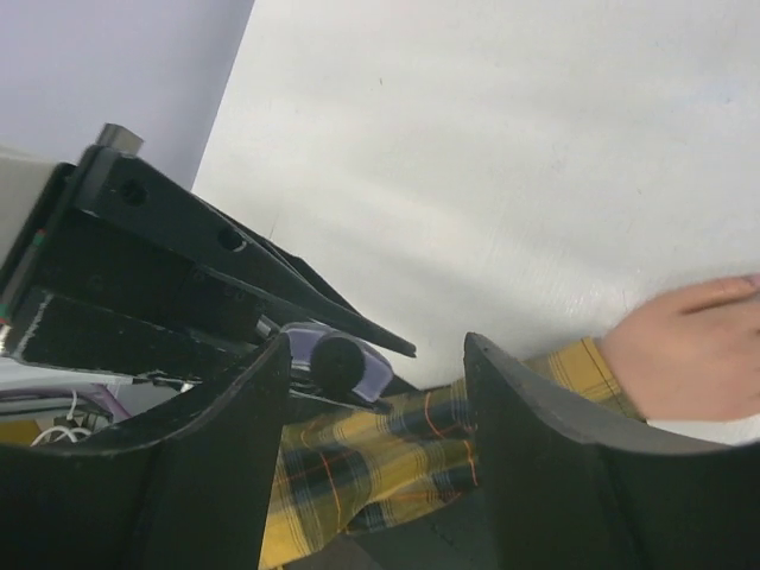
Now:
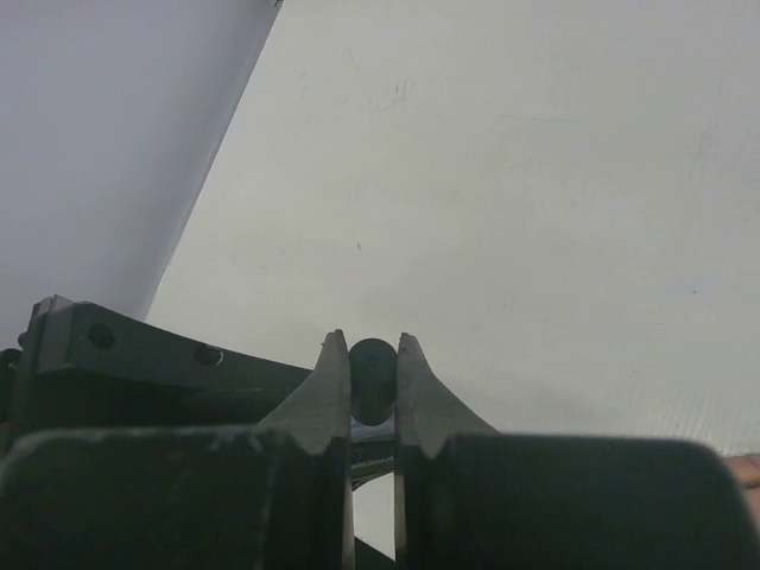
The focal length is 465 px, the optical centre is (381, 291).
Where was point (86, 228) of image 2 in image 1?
[141, 78]
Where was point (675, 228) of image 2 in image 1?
[723, 23]
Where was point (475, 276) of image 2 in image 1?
[490, 101]
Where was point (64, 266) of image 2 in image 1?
[126, 115]
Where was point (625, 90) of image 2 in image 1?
out of view
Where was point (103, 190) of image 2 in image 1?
[153, 39]
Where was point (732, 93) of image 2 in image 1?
out of view
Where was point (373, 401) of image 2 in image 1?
on the gripper
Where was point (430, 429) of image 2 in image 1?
on the gripper
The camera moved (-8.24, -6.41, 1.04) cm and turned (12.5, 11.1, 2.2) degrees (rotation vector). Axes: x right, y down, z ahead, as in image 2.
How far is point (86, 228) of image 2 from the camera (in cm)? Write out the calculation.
Match in image 1: (141, 78)
Lens distortion: small
With the camera's turn undone = (141, 78) rotated by (-12.5, -11.1, -2.2) degrees = (30, 184)
Disparity in x = 30 - 86 = -56 px
Pixels from centre = 30 - 381 = -351 px
Depth = (focal length · move right - pixels from centre · move ahead) / disparity = (465 · (-8.24) - (-351) · 1.04) / (-56) = (-3831.6 - (-365.04)) / (-56) = -3466.56 / (-56) = 61.9 cm
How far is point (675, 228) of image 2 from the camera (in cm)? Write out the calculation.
Match in image 1: (723, 23)
Lens distortion: small
With the camera's turn undone = (723, 23) rotated by (-12.5, -11.1, -2.2) degrees = (571, 156)
Disparity in x = 571 - 675 = -104 px
Pixels from centre = 571 - 381 = 190 px
Depth = (focal length · move right - pixels from centre · move ahead) / disparity = (465 · (-8.24) - 190 · 1.04) / (-104) = (-3831.6 - 197.6) / (-104) = -4029.2 / (-104) = 38.7 cm
